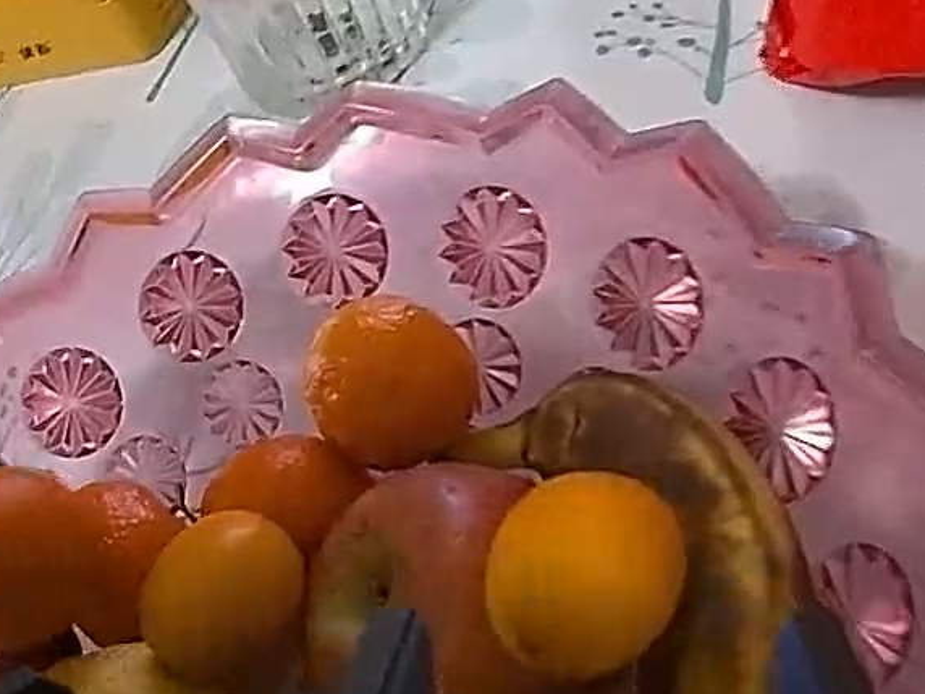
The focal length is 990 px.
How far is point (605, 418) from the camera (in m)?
0.199
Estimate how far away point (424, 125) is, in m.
0.233
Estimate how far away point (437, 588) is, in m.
0.175
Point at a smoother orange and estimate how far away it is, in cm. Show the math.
Location: (387, 368)
Edges: (326, 318), (452, 444)
Size in the image = √((452 − 326)² + (444 − 318)²) = 178 px
Actual size ≈ 4.0 cm
Depth = focal length × actual size / size in the image = 990 × 4.0 / 178 = 22.2 cm
